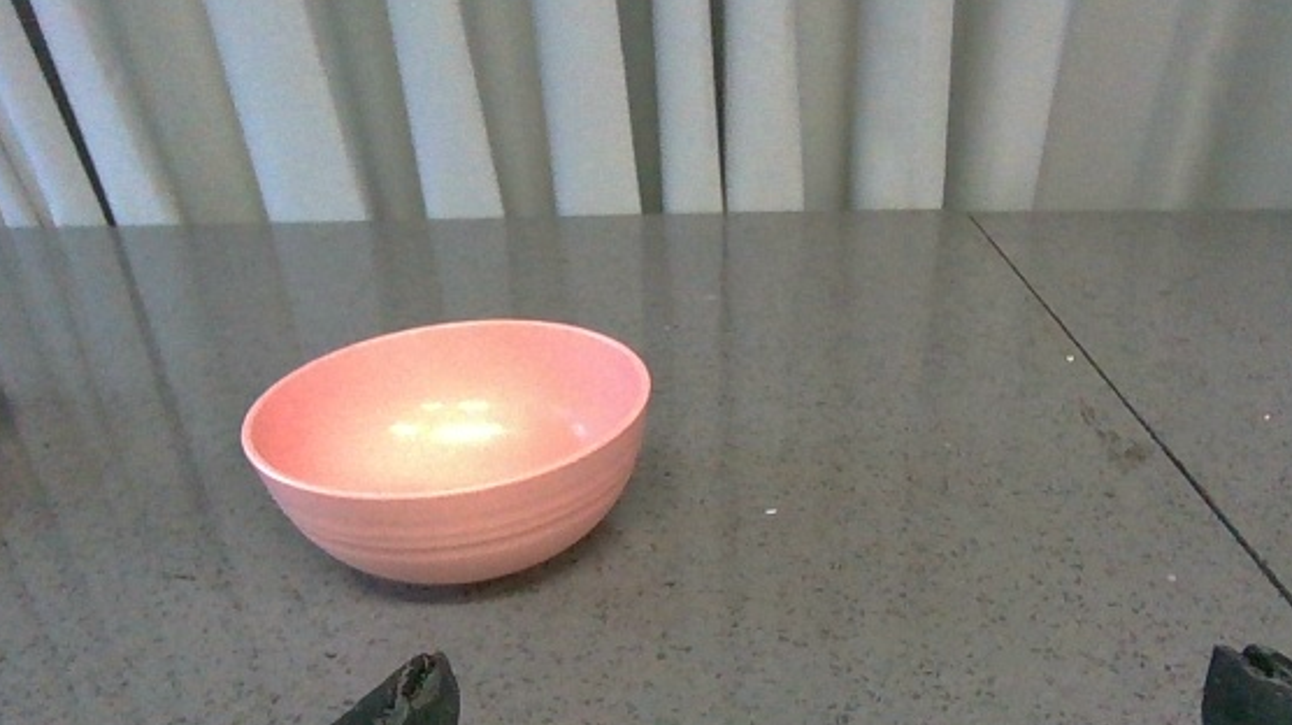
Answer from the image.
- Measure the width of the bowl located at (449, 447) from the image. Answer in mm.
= 119
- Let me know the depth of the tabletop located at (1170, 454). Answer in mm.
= 394
